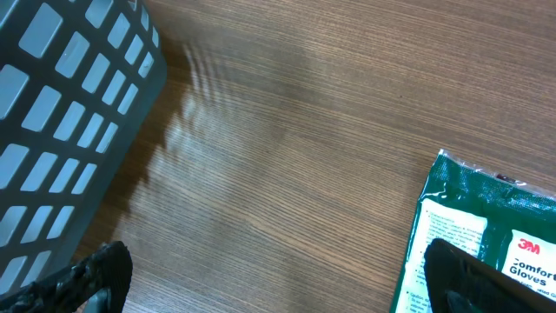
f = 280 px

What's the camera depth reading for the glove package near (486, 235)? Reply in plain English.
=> 0.228 m from the camera.
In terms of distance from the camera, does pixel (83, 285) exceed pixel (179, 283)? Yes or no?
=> no
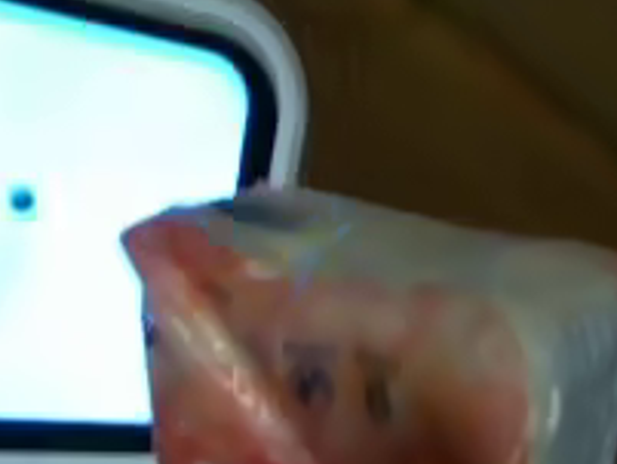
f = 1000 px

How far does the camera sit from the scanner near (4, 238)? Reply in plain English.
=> 0.193 m.
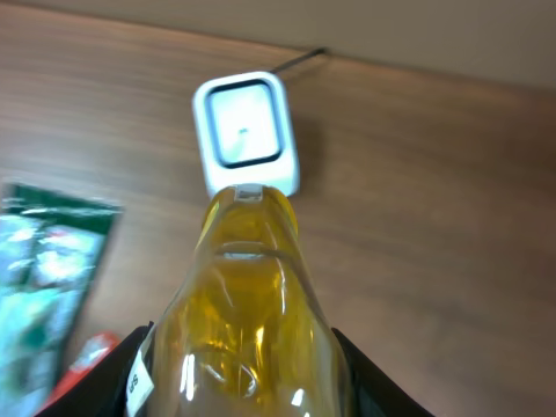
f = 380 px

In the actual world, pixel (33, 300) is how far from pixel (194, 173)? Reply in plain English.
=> About 0.229 m, straight-line.
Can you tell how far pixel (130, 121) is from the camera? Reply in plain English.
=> Its depth is about 0.458 m.
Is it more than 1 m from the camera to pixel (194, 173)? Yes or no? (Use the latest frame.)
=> no
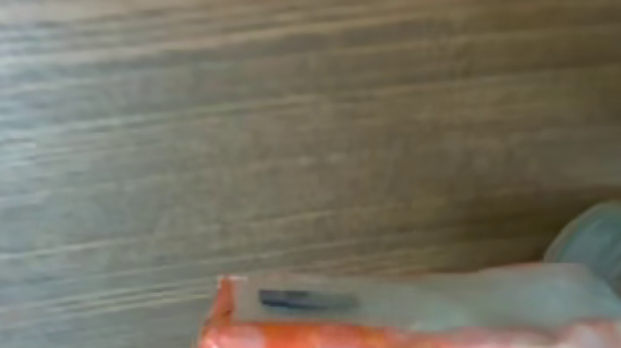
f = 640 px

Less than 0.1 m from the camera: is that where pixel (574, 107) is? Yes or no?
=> no
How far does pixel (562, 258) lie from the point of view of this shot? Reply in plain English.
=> Its depth is about 0.159 m.
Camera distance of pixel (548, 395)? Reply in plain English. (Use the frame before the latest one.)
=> 0.394 m, roughly.
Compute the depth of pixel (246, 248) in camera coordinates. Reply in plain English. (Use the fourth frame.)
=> Approximately 0.177 m.
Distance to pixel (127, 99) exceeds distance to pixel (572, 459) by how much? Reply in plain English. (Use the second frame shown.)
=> Roughly 0.108 m farther from the camera.
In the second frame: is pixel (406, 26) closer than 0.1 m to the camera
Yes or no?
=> no
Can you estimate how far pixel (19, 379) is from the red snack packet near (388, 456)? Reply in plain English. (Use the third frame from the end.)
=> Just about 0.121 m.
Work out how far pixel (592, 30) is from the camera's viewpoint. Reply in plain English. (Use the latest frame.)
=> 0.168 m from the camera.
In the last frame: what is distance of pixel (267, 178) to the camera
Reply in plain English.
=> 0.175 m, roughly.
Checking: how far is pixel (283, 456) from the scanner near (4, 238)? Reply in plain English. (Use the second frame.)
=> Roughly 0.109 m in a straight line.
